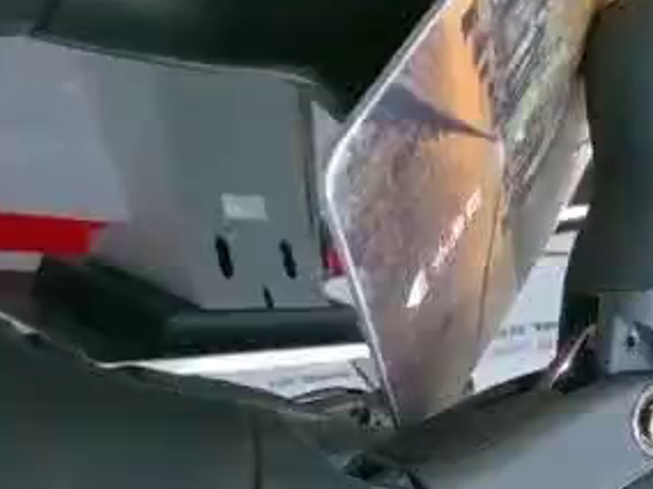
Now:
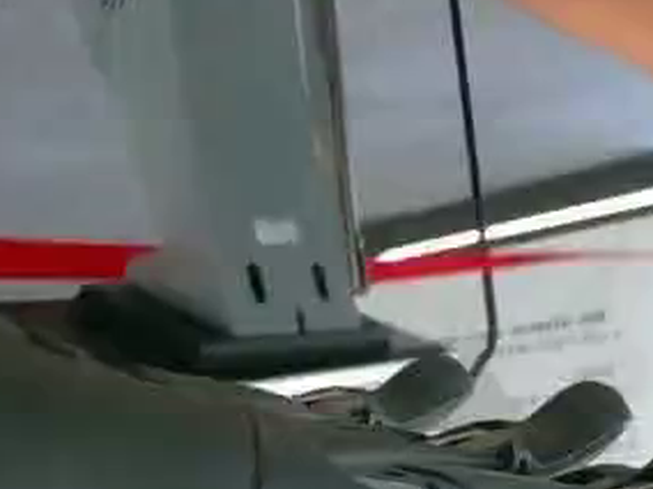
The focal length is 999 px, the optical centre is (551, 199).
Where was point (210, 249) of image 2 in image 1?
[177, 225]
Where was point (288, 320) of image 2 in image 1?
[255, 296]
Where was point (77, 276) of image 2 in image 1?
[38, 248]
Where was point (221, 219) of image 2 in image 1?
[189, 193]
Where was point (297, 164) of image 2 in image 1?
[267, 142]
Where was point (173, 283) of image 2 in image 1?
[139, 259]
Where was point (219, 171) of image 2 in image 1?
[189, 144]
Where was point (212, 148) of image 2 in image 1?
[183, 121]
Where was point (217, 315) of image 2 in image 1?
[183, 288]
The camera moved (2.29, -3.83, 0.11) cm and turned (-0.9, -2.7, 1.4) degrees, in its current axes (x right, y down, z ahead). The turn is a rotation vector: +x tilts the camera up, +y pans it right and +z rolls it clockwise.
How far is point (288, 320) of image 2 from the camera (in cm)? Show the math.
Match in image 1: (255, 296)
Lens distortion: small
Without the rotation = (255, 296) rotated by (0.9, 2.7, -1.4) degrees = (308, 286)
Shift in y = 286 - 320 = -34 px
Pixels from centre = 286 - 199 = 87 px
Depth = (focal length * move down - pixels from centre * move ahead) / shift = (999 * (-3.83) - 87 * 0.11) / (-34) = (-3826.17 - 9.57) / (-34) = -3835.74 / (-34) = 112.8 cm
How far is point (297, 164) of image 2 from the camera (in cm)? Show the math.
Match in image 1: (267, 142)
Lens distortion: small
Without the rotation = (267, 142) rotated by (0.9, 2.7, -1.4) degrees = (316, 133)
Shift in y = 133 - 164 = -31 px
Pixels from centre = 133 - 199 = -66 px
Depth = (focal length * move down - pixels from centre * move ahead) / shift = (999 * (-3.83) - (-66) * 0.11) / (-31) = (-3826.17 - (-7.26)) / (-31) = -3818.91 / (-31) = 123.2 cm
